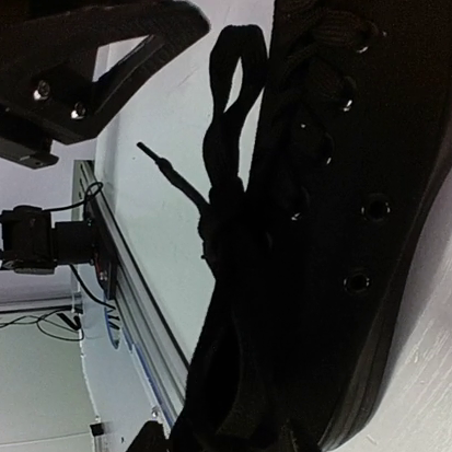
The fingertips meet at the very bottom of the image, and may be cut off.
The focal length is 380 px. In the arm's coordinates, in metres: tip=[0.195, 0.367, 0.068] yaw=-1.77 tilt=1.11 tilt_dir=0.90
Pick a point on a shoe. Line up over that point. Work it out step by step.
Shoe: pixel (379, 76)
Going straight down, the gripper lands at: (330, 399)
Error right in the picture ≈ 0.026 m
Error up in the picture ≈ 0.092 m
Picture right, in the arm's axes = (cos(yaw), sin(yaw)) = (cos(-1.77), sin(-1.77)) = (-0.198, -0.980)
Picture up, in the arm's axes = (-sin(yaw), cos(yaw)) = (0.980, -0.198)
Move = error right * picture right + error up * picture up = 0.026 * (-0.198, -0.980) + 0.092 * (0.980, -0.198) = (0.085, -0.044) m
Goal = tip + move = (0.195, 0.367) + (0.085, -0.044) = (0.280, 0.323) m
Distance to move = sqrt(0.085^2 + (-0.044)^2) = 0.096 m
Lined up to begin with (within 0.02 m)? 0.096 >= 0.02, so no
